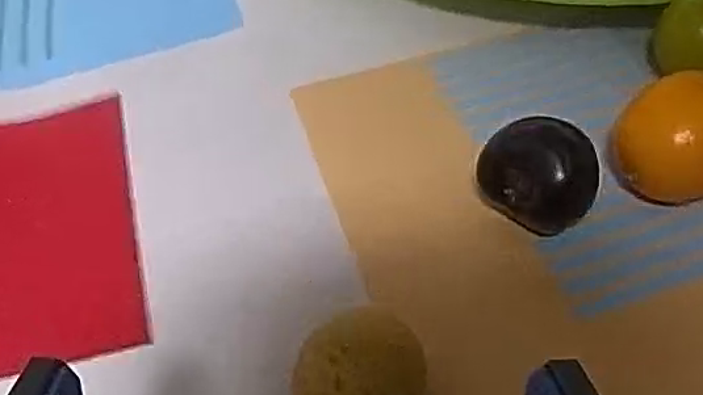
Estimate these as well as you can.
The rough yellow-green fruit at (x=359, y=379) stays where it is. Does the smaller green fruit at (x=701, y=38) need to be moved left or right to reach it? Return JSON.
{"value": "left"}
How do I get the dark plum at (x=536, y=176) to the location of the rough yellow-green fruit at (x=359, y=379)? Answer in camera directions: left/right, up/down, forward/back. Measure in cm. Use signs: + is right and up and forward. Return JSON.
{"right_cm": -4.1, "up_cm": -3.6, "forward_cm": -3.0}
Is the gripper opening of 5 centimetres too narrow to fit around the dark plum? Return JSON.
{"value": false}
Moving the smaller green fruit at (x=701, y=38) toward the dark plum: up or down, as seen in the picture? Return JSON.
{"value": "down"}
